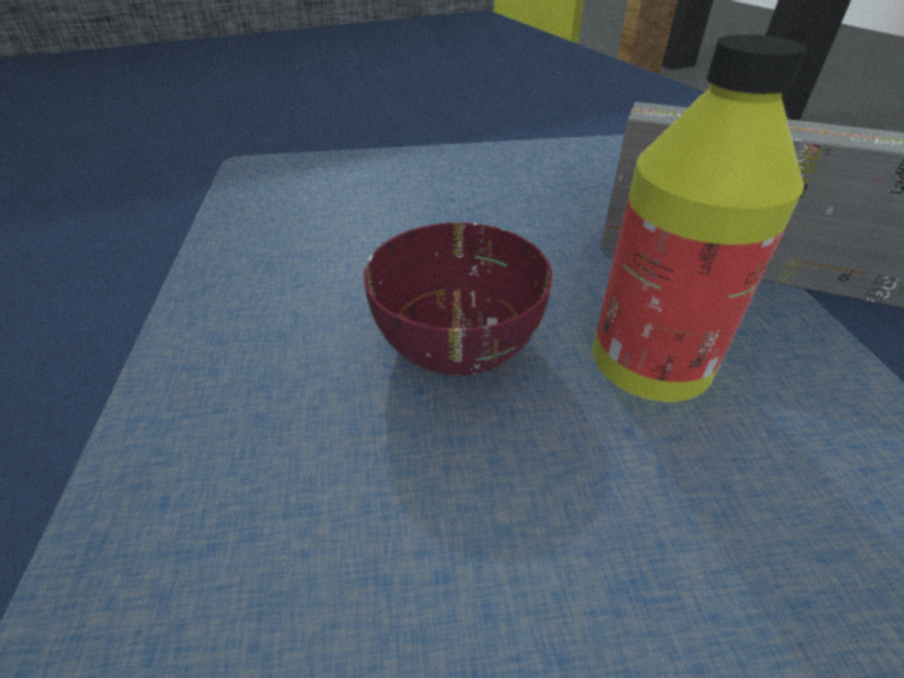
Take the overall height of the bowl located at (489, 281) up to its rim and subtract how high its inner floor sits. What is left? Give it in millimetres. 49
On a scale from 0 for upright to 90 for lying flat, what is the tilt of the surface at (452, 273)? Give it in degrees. 26
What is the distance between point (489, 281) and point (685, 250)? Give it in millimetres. 131
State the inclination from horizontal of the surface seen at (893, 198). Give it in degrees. 90
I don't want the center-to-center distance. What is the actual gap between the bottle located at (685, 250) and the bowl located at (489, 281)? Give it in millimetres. 29
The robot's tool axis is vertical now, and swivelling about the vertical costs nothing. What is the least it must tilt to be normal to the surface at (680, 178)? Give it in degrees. 57
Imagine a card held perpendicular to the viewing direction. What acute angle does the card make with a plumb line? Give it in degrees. 42
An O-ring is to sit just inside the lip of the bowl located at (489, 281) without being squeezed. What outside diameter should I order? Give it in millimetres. 96
